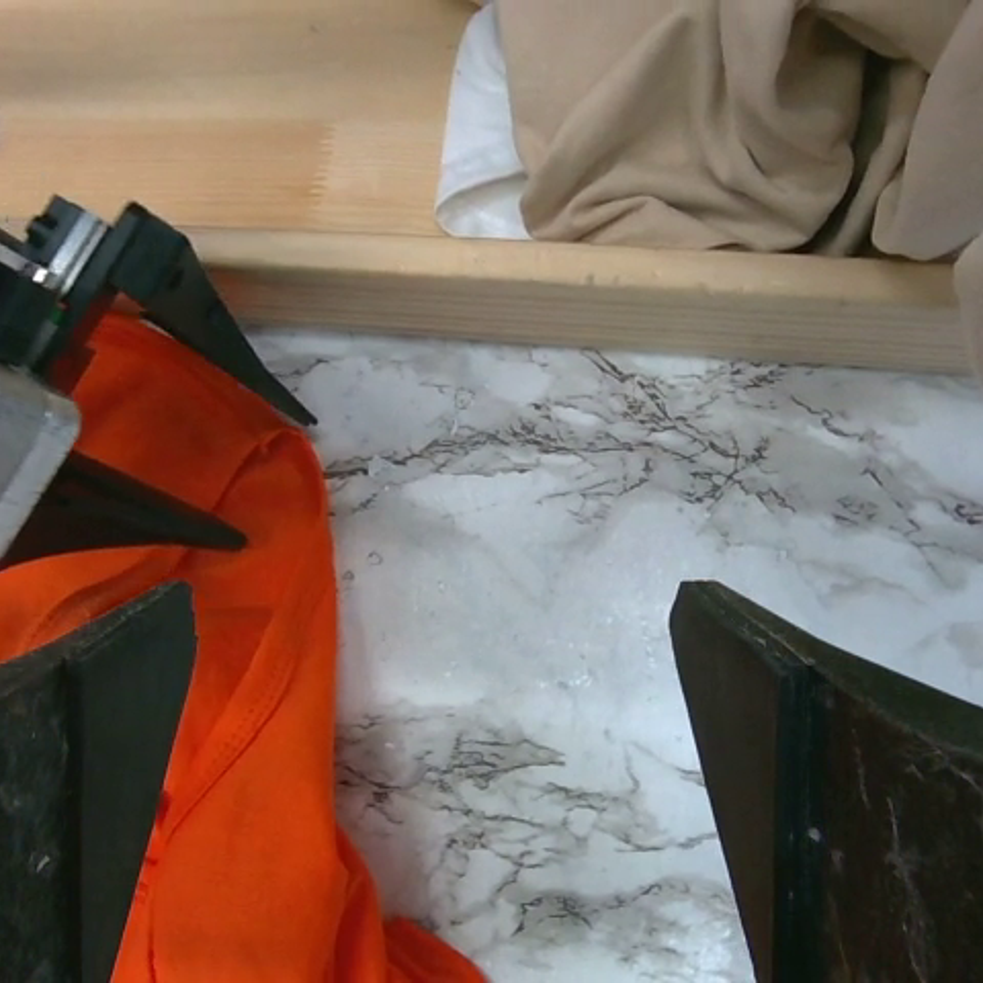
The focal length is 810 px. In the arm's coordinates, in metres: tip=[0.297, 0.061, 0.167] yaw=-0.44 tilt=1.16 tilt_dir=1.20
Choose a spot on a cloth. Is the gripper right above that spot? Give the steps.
Cloth: at (682, 123)
Spot straight below the gripper: (511, 657)
Gap right in the picture ≈ 0.068 m
Gap up in the picture ≈ 0.168 m
Picture right, in the arm's axes = (cos(yaw), sin(yaw)) = (cos(-0.44), sin(-0.44)) = (0.905, -0.426)
Picture up, in the arm's axes = (-sin(yaw), cos(yaw)) = (0.426, 0.905)
Move = gap right × picture right + gap up × picture up = 0.068 × (0.905, -0.426) + 0.168 × (0.426, 0.905) = (0.133, 0.123) m
Goal = tip + move = (0.297, 0.061) + (0.133, 0.123) = (0.430, 0.184) m
Length of the move = √(0.133² + 0.123²) = 0.181 m
Lined up (within 0.02 m)? 0.181 ≥ 0.02, so no
